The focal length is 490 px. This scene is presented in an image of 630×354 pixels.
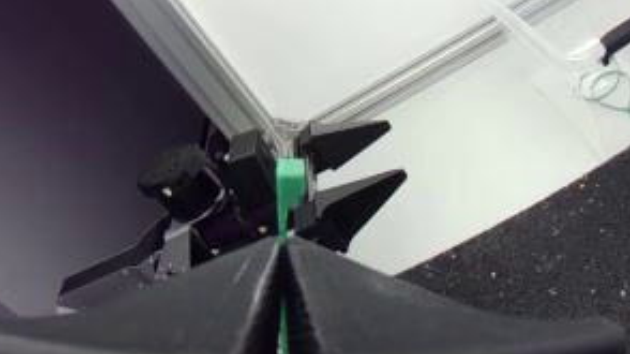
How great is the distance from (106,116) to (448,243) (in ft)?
5.983

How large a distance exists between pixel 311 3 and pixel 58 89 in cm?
145.8

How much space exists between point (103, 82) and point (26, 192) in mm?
785

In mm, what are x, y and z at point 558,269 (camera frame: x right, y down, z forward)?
(244, 98, 443)

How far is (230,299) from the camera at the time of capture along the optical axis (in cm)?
6.7

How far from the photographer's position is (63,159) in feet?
5.474

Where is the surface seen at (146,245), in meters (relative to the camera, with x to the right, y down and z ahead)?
(-0.175, 0.075, 0.489)

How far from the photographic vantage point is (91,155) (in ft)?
5.964

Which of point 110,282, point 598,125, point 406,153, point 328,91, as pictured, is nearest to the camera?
point 110,282

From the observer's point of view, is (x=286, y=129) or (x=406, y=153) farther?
(x=286, y=129)

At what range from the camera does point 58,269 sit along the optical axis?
147.2 centimetres

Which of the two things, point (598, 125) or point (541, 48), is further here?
point (598, 125)

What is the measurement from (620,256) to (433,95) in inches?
17.49

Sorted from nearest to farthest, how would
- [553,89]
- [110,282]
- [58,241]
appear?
[110,282], [553,89], [58,241]

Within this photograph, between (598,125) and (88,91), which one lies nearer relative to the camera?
(598,125)

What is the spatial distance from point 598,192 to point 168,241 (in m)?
0.448

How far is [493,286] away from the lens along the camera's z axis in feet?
1.565

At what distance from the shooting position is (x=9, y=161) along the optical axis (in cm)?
142.2

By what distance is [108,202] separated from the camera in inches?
71.34

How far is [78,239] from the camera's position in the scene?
63.14 inches

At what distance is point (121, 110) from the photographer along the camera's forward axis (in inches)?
82.71

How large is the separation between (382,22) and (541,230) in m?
0.450

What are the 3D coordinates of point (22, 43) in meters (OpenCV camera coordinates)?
(-1.171, -0.506, 1.645)
